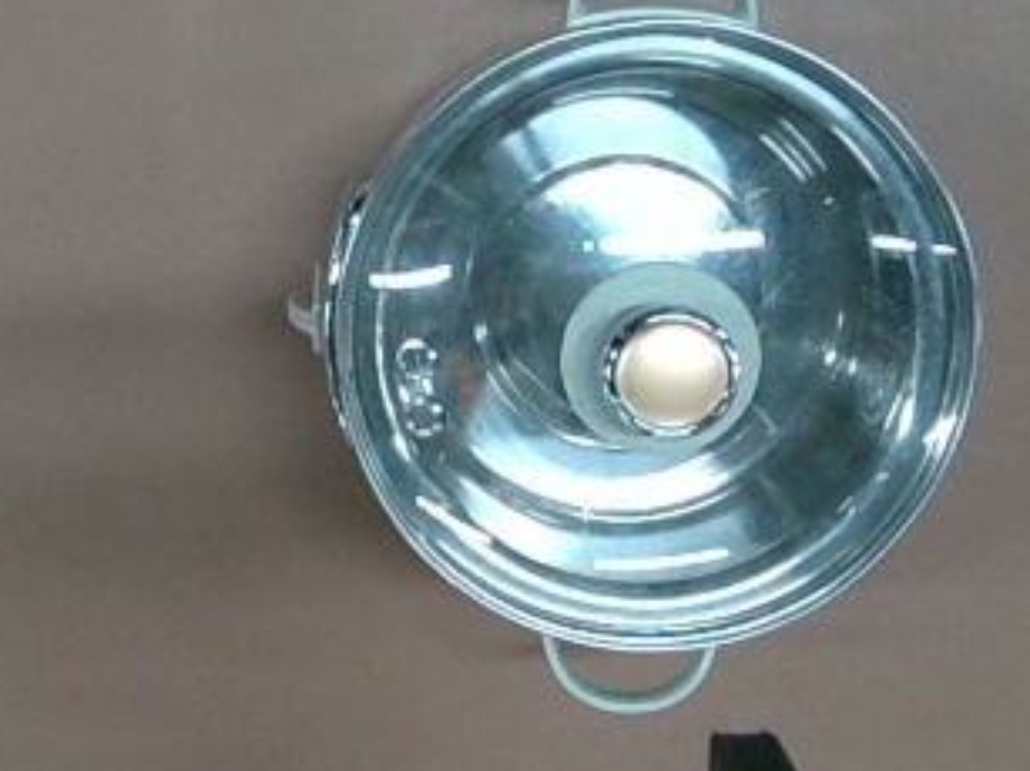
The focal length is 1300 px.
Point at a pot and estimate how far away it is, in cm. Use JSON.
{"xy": [642, 316], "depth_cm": 44.3}
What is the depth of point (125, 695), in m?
0.654
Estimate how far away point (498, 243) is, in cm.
58.0
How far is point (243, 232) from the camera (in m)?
0.622
